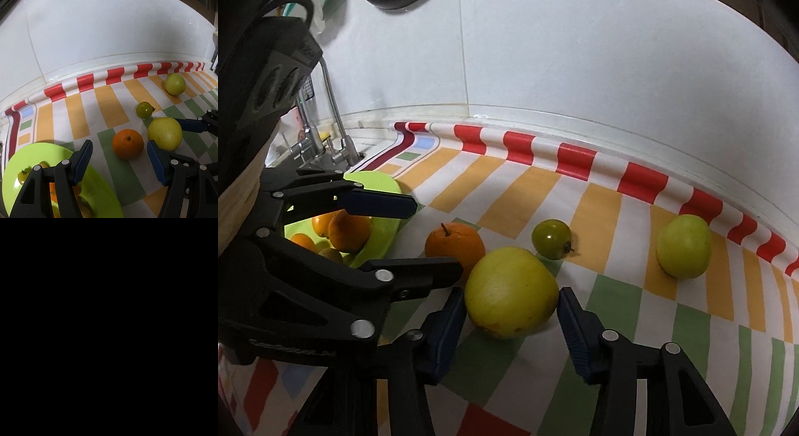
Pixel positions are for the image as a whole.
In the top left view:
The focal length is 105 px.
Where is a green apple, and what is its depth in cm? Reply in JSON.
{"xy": [175, 84], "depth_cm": 19.2}
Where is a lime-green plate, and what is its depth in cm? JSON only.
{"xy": [94, 191], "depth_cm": 9.4}
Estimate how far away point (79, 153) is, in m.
0.09
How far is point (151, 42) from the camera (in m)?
0.21
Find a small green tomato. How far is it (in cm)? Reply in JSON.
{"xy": [144, 110], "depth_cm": 16.4}
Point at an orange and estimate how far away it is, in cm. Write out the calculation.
Position in the image: (127, 144)
Edges: (112, 148), (143, 140)
Size in the image = sqrt((143 - 112)**2 + (148 - 140)**2) = 32 px
Physical size ~ 3.9 cm
Distance = focal length * physical size / size in the image = 105 * 3.9 / 32 = 12.8 cm
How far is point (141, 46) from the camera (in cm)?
20.9
